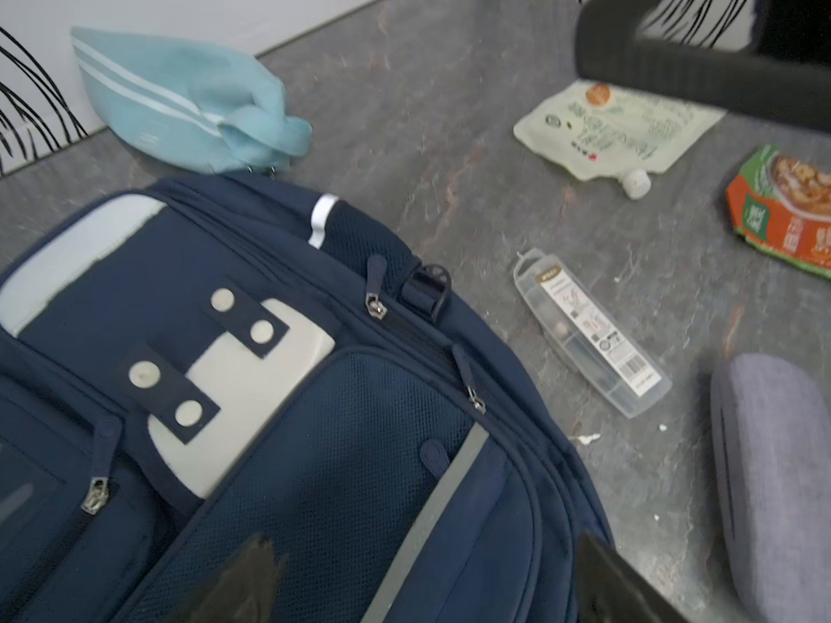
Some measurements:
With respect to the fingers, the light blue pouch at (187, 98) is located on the left.
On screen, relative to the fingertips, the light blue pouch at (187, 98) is higher.
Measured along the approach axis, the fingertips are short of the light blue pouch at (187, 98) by 0.346 meters.
